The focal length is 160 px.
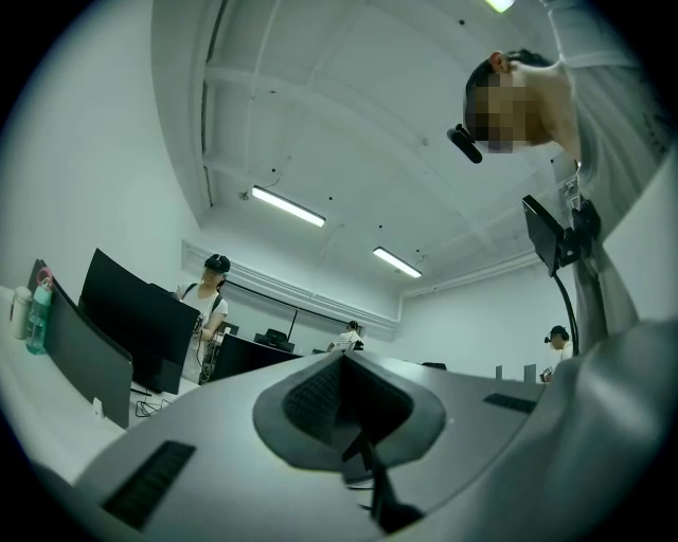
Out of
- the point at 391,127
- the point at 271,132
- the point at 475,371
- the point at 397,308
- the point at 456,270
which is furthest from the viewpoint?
the point at 397,308

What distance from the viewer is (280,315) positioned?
336.9 cm

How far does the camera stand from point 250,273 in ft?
9.439

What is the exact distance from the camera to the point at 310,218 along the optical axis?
2339 mm

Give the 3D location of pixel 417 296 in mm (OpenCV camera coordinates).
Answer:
(2118, 698, 4060)

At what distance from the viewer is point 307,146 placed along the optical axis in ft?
6.262

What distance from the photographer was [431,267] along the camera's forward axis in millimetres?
3691

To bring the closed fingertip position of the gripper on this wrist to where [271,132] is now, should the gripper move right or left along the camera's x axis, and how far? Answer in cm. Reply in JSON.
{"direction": "left", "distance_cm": 97.9}

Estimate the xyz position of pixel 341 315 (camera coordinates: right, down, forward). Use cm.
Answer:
(4.2, 100.1, 349.1)

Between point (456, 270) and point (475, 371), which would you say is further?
point (456, 270)

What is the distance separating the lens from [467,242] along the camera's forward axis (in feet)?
8.922

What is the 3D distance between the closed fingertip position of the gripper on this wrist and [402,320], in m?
4.619

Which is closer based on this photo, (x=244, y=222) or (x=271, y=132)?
(x=271, y=132)

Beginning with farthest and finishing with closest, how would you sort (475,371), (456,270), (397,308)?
(397,308), (456,270), (475,371)

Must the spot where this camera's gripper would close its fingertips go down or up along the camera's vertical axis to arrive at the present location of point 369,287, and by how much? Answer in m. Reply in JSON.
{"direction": "down", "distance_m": 0.360}

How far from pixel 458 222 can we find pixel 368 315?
8.709 ft

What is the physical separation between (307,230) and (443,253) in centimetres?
303.9

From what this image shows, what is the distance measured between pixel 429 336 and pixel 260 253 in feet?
14.061

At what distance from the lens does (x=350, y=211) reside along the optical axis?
9.302 ft

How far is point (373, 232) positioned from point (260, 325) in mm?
3100

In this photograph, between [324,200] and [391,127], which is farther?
[324,200]

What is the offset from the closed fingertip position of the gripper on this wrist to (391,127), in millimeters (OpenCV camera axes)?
(608, -1773, 1368)

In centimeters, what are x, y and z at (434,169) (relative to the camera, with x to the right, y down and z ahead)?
(129.5, -138.6, 177.8)

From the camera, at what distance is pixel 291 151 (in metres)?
2.013

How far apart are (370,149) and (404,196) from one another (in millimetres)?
899

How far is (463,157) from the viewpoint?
1491 millimetres

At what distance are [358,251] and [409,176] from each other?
1.988 meters
